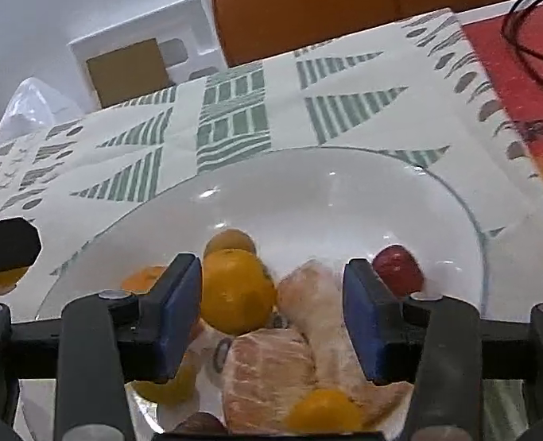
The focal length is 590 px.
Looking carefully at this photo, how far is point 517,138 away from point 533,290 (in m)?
0.097

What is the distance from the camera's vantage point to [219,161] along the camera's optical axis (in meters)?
0.406

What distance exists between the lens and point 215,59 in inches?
68.37

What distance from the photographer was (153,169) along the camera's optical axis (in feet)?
1.404

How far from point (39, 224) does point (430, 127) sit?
11.03 inches

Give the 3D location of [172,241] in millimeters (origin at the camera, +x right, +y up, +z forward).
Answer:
(-52, -12, 314)

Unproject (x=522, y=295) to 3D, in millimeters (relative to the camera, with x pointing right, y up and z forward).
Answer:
(102, -33, 227)

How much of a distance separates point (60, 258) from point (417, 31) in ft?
1.114

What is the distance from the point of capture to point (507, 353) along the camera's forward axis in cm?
8.8

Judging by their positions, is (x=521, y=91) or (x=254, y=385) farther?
(x=521, y=91)

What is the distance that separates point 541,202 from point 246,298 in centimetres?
13.8

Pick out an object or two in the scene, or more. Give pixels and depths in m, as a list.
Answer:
- red fruit [397,268]: 0.235 m
- small yellow fruit [322,411]: 0.193 m

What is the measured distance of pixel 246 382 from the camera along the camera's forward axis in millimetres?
220

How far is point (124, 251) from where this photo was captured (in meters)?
0.309

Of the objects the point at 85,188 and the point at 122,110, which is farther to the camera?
the point at 122,110

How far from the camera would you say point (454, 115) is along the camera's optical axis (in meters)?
0.345

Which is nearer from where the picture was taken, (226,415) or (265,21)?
(226,415)

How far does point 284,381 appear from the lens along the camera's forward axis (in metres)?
0.220
